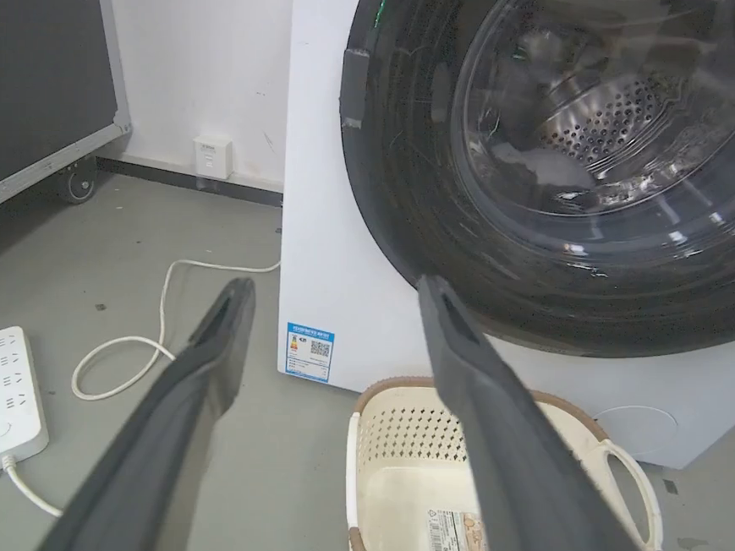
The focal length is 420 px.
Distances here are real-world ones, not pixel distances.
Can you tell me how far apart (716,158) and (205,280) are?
2.642ft

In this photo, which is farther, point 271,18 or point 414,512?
point 271,18

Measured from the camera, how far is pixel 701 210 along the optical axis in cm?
41.3

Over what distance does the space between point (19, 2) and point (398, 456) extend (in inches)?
38.53

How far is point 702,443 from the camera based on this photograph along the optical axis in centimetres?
56.8

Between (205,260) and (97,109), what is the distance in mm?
459

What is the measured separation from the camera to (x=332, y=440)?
1.962ft

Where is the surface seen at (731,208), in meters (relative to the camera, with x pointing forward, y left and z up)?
(0.397, -0.344, 0.064)

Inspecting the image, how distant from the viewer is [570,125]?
1.319ft

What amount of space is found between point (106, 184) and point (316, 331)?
2.975 feet

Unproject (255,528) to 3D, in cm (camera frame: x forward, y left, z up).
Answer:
(49.4, 13.6, -30.6)

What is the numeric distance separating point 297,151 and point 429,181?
0.14 metres

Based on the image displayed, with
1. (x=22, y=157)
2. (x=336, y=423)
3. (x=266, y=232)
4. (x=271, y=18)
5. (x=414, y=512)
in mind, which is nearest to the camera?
(x=414, y=512)

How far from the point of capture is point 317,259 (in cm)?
49.7

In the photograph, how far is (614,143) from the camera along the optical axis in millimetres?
405

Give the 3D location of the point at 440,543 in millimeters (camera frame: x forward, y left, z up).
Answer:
(507, -87, -324)

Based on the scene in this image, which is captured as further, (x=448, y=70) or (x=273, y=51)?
(x=273, y=51)

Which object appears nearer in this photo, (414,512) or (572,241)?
(572,241)

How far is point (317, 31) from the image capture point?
0.35 meters

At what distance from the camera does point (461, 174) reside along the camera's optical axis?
41.2 cm

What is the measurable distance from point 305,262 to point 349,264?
0.06m

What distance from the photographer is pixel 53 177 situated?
0.94m

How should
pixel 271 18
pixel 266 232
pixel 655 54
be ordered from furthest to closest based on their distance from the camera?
pixel 266 232
pixel 271 18
pixel 655 54
